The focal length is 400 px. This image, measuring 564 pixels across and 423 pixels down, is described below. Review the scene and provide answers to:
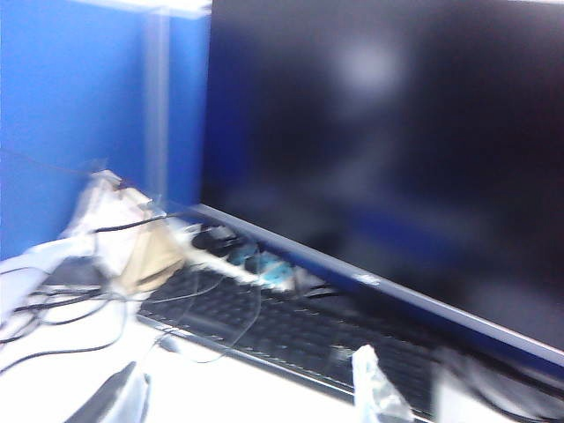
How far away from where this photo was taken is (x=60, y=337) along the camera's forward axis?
553 mm

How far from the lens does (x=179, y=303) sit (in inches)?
23.46

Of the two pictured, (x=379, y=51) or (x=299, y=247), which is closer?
(x=379, y=51)

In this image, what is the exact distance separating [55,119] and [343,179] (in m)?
0.446

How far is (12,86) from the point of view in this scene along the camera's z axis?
548 millimetres

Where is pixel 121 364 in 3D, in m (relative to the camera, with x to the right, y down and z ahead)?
(-0.217, 0.202, 0.527)

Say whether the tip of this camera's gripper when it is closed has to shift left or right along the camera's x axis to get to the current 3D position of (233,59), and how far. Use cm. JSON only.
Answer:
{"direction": "left", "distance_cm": 6.1}

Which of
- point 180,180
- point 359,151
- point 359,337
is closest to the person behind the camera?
point 359,151

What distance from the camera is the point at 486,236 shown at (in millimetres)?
442

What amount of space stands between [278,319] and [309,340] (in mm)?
58

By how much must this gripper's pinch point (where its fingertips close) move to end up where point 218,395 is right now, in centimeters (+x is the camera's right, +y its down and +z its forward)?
(-7.7, 19.5, 40.8)

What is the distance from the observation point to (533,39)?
1.194ft

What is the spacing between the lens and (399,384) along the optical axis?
50.8cm

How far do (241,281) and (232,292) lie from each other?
0.098 feet

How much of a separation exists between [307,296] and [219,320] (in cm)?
14.9

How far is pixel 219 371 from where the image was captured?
539mm

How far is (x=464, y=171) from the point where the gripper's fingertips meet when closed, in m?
0.398

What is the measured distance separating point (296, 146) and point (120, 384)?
457 millimetres

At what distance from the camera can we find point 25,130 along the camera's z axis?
1.909 feet

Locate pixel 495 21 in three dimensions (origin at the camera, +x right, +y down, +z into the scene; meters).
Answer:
(0.194, -0.176, 0.375)

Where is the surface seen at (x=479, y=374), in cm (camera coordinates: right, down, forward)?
(28.3, 24.2, 59.1)

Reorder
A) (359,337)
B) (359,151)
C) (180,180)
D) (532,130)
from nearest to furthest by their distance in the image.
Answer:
(532,130) → (359,151) → (359,337) → (180,180)

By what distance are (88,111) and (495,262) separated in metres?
0.626

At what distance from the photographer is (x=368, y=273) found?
53.0 centimetres

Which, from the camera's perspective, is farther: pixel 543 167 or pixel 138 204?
pixel 138 204

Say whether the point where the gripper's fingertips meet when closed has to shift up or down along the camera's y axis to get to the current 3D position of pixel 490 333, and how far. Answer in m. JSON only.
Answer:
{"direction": "down", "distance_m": 0.107}

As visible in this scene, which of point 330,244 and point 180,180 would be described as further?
point 180,180
